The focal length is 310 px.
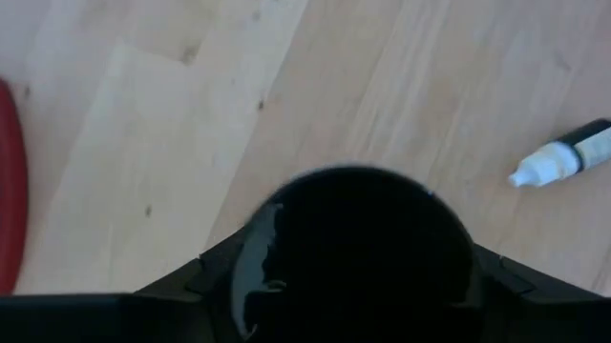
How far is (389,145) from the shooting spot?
15.8cm

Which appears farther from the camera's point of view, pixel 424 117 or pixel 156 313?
pixel 424 117

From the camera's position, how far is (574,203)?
0.150 m

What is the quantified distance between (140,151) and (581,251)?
232 mm

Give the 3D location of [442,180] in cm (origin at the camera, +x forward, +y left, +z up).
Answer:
(15.6, -6.8, -0.3)

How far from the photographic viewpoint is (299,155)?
162 mm

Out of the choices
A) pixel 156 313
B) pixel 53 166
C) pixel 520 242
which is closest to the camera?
pixel 156 313

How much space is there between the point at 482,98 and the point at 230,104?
0.130 m

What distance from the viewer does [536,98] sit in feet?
0.501

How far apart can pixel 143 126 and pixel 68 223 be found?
70mm

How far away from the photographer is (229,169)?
0.540 ft

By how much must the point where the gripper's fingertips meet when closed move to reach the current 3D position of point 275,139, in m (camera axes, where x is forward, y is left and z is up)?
(0.053, 0.027, 0.038)

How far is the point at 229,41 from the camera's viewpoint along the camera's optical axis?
16.6 cm

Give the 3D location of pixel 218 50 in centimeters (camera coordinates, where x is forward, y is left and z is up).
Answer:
(16.7, 4.9, 6.7)

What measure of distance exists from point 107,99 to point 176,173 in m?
0.058

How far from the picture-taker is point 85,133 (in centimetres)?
17.2

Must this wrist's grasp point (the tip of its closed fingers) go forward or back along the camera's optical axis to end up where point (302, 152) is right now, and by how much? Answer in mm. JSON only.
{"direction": "forward", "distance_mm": 52}

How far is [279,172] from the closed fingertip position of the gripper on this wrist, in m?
0.062

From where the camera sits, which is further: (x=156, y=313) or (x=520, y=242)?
(x=520, y=242)

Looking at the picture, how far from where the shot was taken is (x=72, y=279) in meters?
0.171

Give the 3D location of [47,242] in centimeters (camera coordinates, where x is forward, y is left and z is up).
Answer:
(17.2, 14.7, -3.8)

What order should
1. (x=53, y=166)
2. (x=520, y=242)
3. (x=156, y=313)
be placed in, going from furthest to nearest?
(x=53, y=166) > (x=520, y=242) > (x=156, y=313)

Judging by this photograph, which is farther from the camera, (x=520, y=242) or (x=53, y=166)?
(x=53, y=166)

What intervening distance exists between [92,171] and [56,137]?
29 millimetres

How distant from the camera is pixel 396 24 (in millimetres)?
159

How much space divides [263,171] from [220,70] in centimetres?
5.9

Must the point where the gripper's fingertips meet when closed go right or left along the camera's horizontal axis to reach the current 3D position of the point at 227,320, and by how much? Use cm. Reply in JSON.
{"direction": "left", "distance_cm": 2.8}
